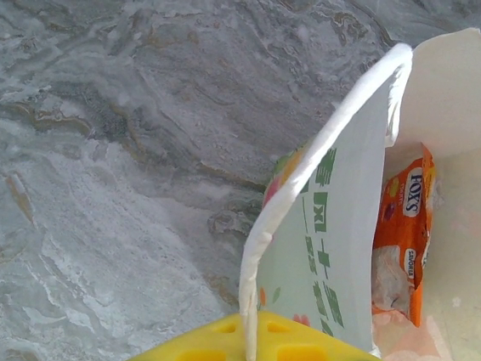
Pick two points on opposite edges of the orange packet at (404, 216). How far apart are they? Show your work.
Actual span ≈ 12.1 cm
Endpoints: (393, 309), (411, 163)
Span in the image = sqrt((411 - 393)^2 + (309 - 163)^2) = 147 px
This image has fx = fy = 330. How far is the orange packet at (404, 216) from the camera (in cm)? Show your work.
Depth = focal length * actual span / span in the image = 330 * 12.1 / 147 = 27.2 cm
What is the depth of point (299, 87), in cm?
40.9
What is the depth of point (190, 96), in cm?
37.1
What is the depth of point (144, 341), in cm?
32.7
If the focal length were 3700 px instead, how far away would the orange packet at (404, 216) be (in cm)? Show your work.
Depth = focal length * actual span / span in the image = 3700 * 12.1 / 147 = 304.6 cm
